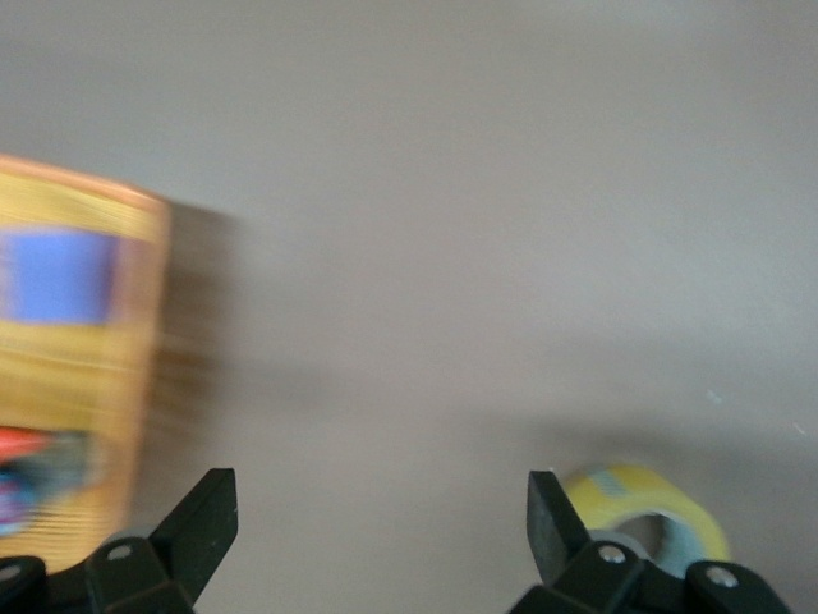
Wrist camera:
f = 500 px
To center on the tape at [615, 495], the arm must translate right.
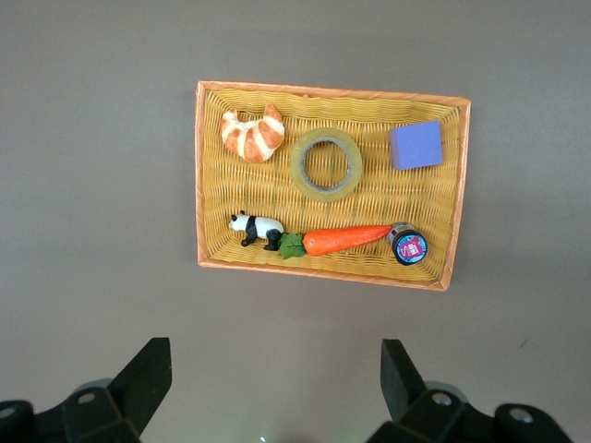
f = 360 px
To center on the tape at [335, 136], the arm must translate right.
